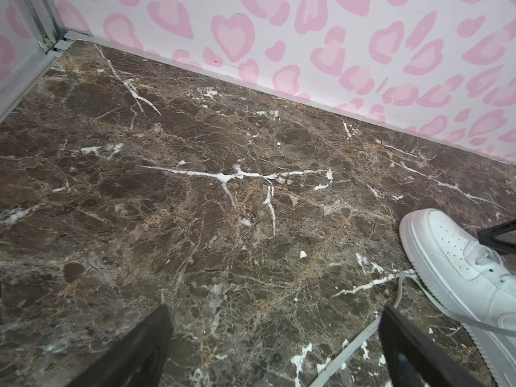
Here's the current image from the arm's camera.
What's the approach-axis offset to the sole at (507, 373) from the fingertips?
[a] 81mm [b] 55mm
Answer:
a
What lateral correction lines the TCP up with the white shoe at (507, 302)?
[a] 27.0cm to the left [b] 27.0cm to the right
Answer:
b
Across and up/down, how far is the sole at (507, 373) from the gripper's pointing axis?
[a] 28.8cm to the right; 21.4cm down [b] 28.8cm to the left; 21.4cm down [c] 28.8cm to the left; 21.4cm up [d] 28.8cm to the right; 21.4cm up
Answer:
a
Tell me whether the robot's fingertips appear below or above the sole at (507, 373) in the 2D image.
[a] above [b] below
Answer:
a
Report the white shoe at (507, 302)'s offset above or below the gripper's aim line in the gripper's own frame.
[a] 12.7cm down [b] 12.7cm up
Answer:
a
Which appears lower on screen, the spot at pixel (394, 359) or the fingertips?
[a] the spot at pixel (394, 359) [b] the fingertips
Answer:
a
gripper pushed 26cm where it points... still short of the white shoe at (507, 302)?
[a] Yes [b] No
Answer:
b
